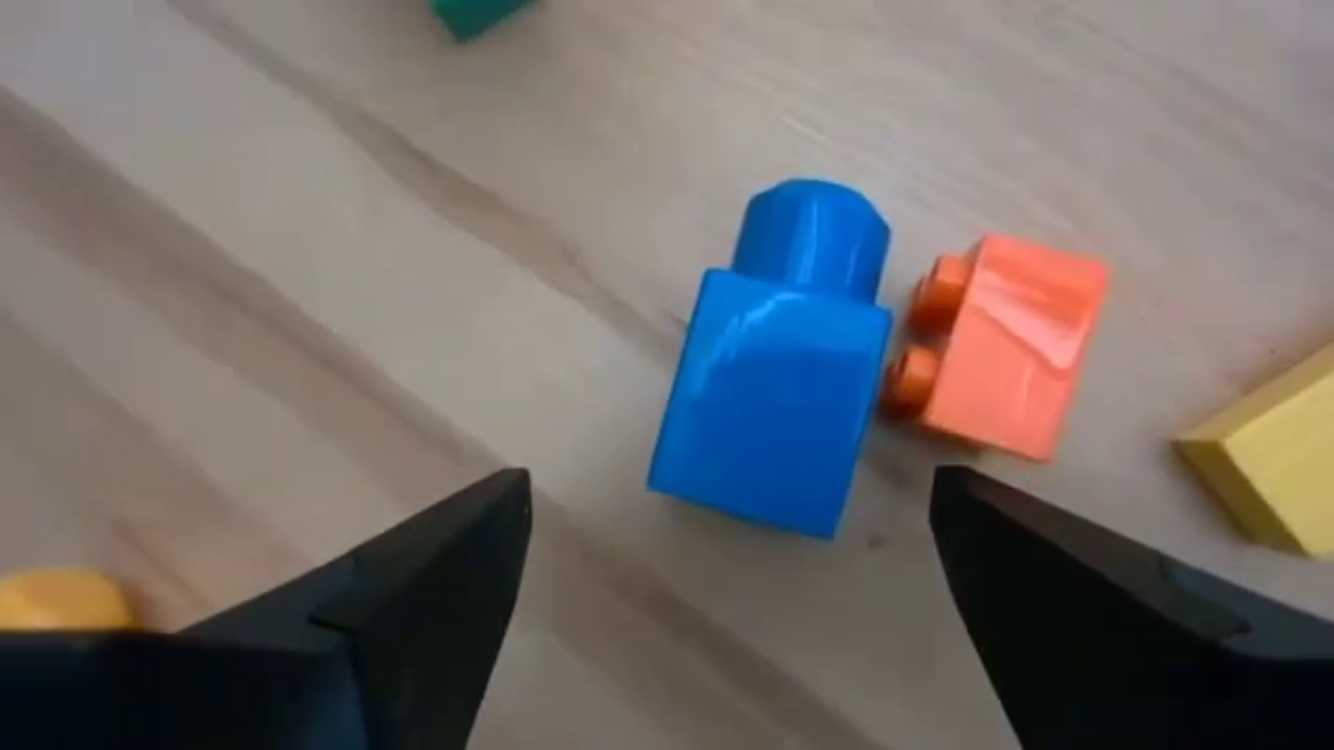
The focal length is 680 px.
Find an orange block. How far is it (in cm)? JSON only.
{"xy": [1001, 344], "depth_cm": 10.5}
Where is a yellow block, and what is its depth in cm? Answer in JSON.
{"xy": [1270, 469], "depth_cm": 11.2}
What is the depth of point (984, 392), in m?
0.105
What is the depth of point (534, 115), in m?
0.152
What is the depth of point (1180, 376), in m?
0.127
